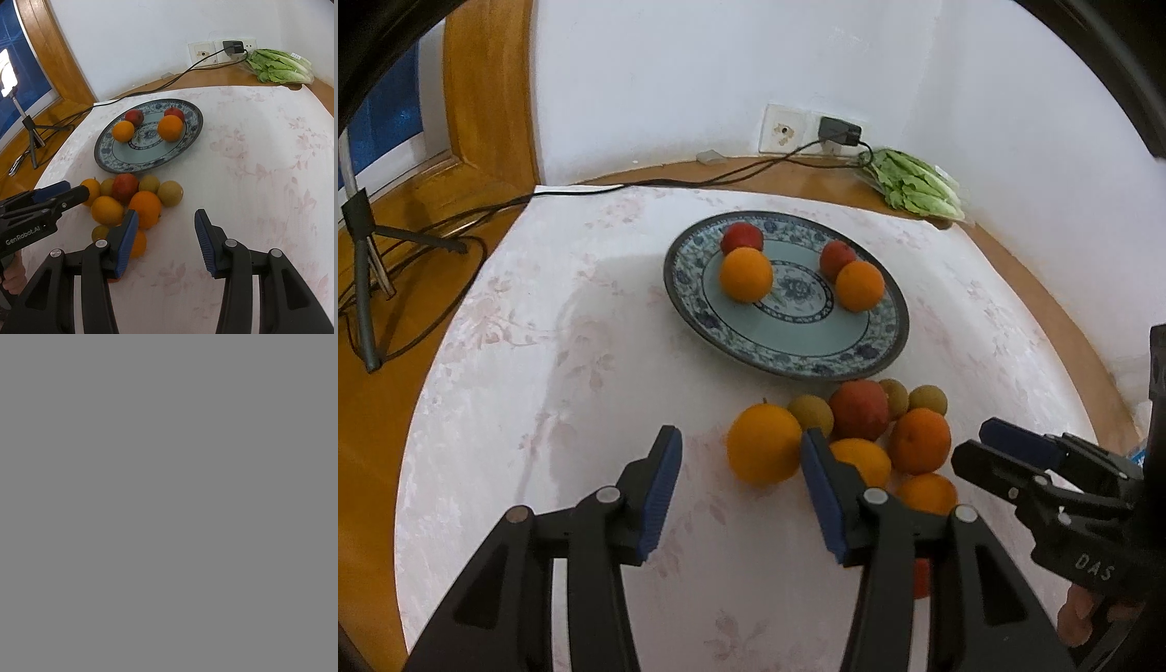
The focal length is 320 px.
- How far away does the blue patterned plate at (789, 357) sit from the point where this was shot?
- 0.180 meters
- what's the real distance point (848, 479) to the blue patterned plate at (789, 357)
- 0.103 meters
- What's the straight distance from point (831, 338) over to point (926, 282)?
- 0.164 meters
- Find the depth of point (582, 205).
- 0.271 meters
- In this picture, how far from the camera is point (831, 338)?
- 0.197 meters
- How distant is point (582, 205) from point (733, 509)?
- 0.305 meters
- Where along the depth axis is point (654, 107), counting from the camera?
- 0.303 meters
